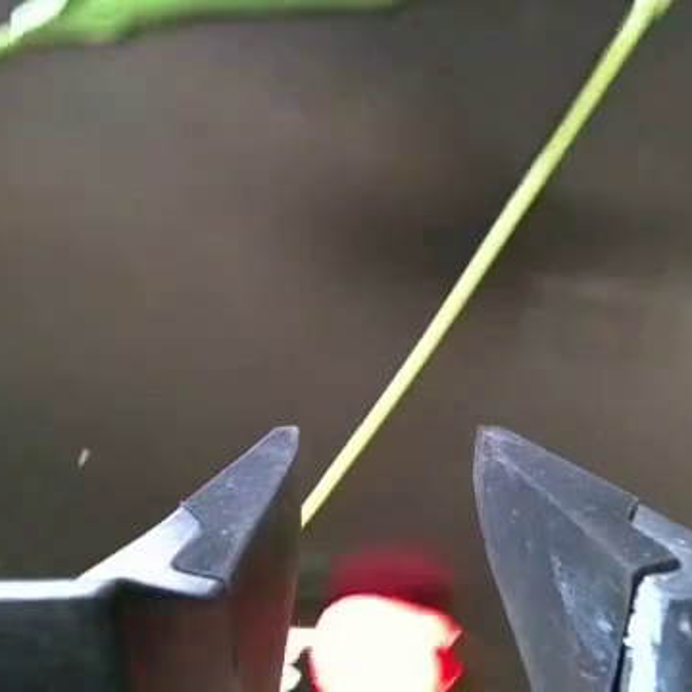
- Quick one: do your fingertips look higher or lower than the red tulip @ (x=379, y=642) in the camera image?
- higher
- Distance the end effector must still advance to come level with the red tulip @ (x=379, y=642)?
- 5.8 centimeters
